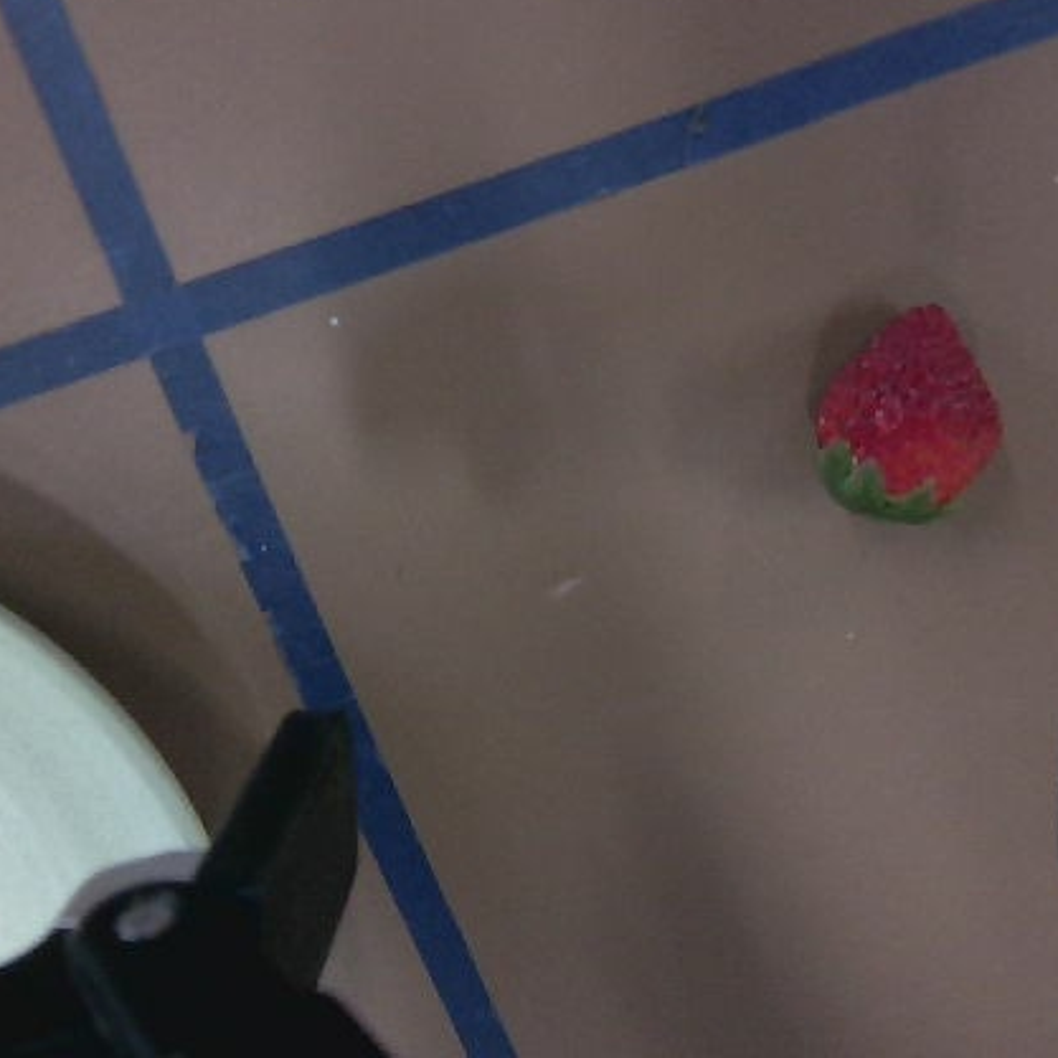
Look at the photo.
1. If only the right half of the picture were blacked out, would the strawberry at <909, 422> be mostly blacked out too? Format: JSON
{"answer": "yes"}
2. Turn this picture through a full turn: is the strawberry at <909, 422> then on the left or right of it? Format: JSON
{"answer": "right"}
